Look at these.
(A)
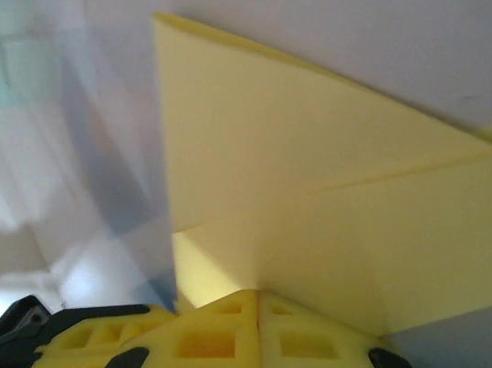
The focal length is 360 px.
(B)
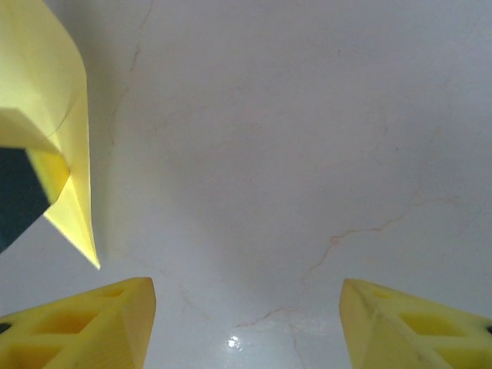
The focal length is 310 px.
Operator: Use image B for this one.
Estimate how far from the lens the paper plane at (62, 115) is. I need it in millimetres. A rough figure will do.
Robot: About 222 millimetres
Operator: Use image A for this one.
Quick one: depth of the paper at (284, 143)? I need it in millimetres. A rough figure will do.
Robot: About 66 millimetres
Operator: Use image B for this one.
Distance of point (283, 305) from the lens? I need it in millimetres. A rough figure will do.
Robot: About 163 millimetres
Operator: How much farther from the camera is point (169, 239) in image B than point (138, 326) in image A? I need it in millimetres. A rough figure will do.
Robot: 63 millimetres
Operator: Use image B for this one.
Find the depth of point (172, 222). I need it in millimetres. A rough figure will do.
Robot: About 195 millimetres
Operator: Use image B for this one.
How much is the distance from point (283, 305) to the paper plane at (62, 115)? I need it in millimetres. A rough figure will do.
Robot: About 202 millimetres
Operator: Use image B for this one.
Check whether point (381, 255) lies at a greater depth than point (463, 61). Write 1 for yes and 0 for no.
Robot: 1
